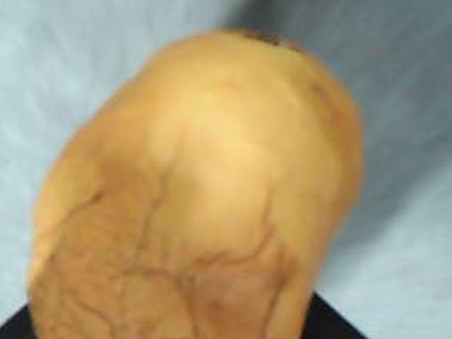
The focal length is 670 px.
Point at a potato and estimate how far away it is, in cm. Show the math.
Location: (191, 274)
Edge pixels: (34, 229), (304, 318)
Size in pixels = sqrt((304 - 34)**2 + (318 - 229)**2) = 284 px
Physical size ~ 4.5 cm
Distance from the camera = focal length * physical size / size in pixels = 670 * 4.5 / 284 = 10.6 cm
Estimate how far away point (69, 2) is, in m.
0.169
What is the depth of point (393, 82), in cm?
16.0
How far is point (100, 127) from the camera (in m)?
0.109
